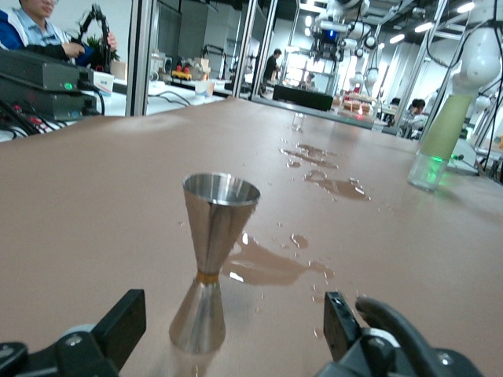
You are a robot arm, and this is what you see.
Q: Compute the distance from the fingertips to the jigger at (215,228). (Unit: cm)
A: 4.4
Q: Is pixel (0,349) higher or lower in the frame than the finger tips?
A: lower
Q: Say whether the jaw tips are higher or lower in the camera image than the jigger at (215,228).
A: lower
